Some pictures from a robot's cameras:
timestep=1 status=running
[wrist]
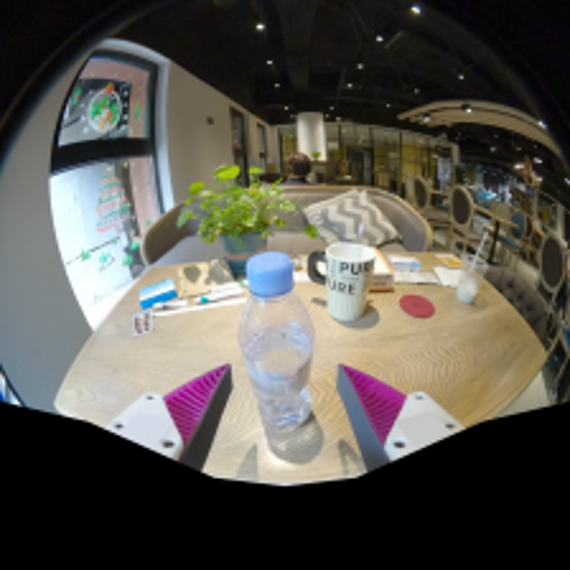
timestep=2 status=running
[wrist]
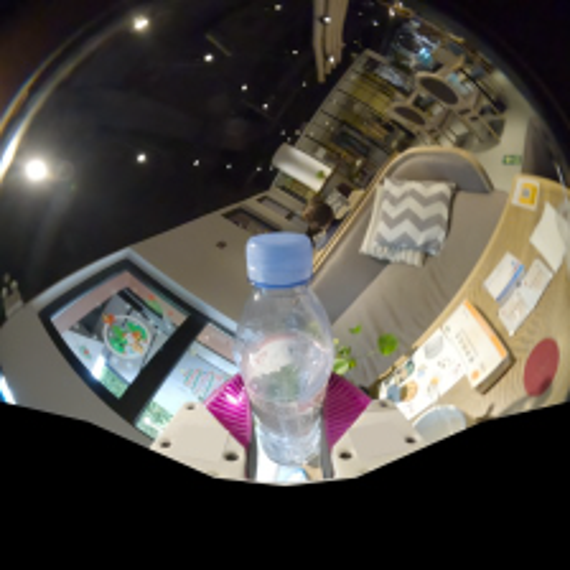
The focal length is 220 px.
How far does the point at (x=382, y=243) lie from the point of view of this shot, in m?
I'd estimate 1.068 m.
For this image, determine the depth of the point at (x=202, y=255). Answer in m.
Depth: 2.377 m.
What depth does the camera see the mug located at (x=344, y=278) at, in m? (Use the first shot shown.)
The depth is 0.367 m.
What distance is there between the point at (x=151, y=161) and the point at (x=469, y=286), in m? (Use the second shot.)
2.835 m
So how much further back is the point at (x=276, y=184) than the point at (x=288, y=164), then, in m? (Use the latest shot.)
Around 1.575 m, I think.
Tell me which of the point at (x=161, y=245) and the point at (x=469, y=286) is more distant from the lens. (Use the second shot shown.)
Probably the point at (x=161, y=245).
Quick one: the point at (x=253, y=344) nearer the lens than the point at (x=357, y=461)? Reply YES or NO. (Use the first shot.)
YES
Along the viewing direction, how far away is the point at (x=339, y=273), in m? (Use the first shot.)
Estimated at 0.368 m.
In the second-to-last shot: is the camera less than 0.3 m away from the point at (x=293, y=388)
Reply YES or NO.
YES
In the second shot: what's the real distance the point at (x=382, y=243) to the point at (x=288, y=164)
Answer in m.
roughly 4.279 m
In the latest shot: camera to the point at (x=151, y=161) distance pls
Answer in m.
Estimated at 1.882 m.
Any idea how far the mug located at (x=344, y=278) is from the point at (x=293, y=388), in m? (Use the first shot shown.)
Approximately 0.237 m.
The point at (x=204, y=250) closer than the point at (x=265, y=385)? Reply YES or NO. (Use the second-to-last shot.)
NO
